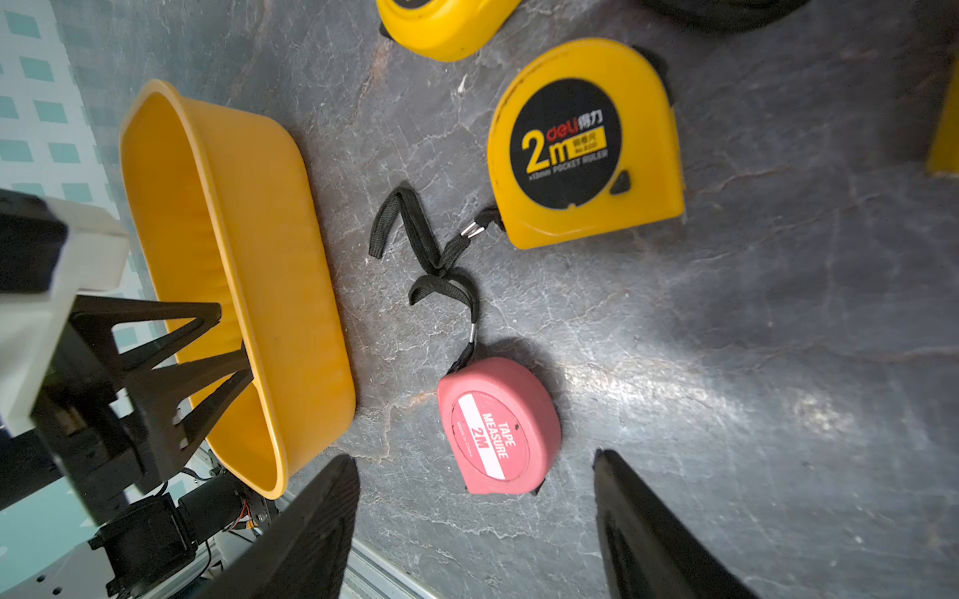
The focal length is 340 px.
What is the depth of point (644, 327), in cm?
12.7
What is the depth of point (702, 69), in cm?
10.1
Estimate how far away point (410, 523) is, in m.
0.25
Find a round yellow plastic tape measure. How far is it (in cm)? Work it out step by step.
Pixel: (584, 140)
Endpoints: (487, 158), (674, 118)
Size in pixels = √((674 − 487)² + (158 − 118)²) = 191 px
Physical size ≈ 5.6 cm
Distance = focal length × physical size / size in pixels = 340 × 5.6 / 191 = 10.0 cm
